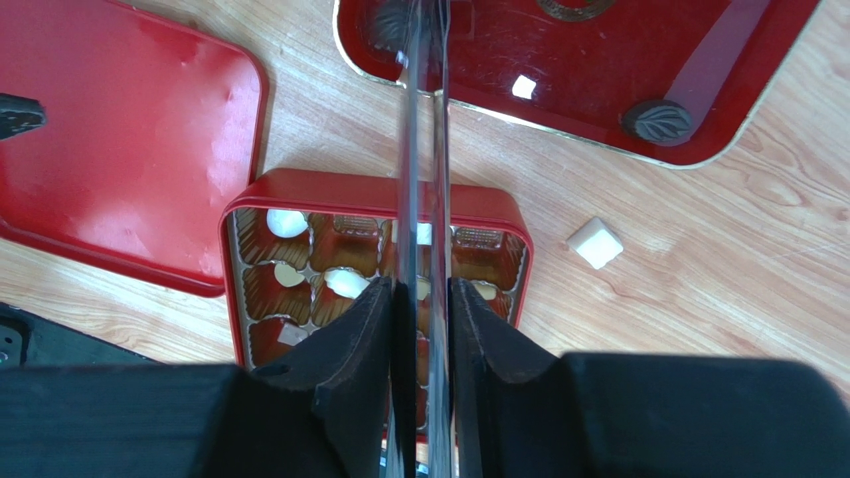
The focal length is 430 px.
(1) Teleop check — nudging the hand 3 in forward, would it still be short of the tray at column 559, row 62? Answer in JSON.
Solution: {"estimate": true}
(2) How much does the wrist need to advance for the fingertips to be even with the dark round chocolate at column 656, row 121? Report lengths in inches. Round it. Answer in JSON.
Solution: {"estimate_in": 5}
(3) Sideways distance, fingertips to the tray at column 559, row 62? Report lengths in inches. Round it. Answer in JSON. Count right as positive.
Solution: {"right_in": 3}
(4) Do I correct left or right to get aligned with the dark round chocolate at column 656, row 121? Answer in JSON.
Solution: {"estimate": "right"}
